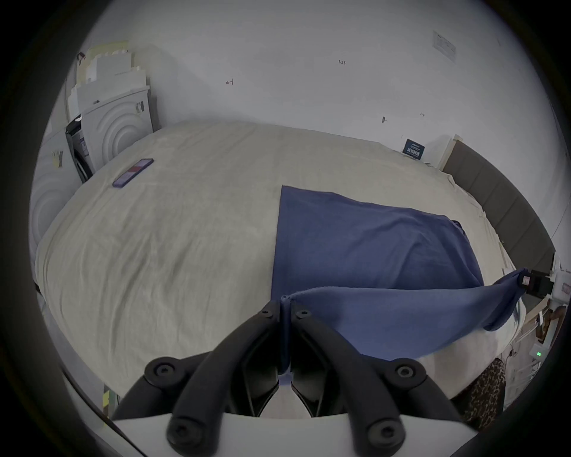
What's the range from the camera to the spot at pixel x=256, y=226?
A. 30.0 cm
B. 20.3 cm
A.
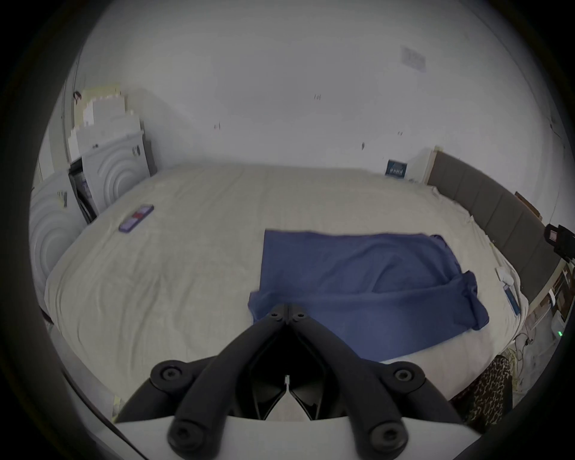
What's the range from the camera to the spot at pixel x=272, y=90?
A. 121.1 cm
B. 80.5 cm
B.
